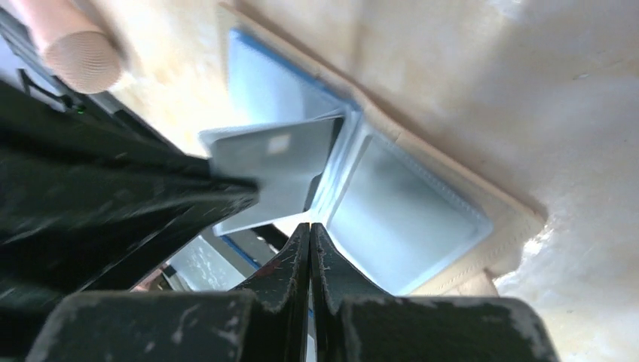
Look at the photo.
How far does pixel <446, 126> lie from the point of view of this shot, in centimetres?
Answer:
11.2 cm
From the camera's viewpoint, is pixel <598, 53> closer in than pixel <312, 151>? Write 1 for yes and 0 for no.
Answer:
1
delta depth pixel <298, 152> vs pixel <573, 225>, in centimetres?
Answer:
3.8 cm
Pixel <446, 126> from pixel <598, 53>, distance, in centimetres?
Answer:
4.4 cm
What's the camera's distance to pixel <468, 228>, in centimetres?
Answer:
12.6 cm
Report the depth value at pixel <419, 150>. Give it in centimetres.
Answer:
12.2 cm
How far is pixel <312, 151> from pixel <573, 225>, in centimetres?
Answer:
9.8 cm
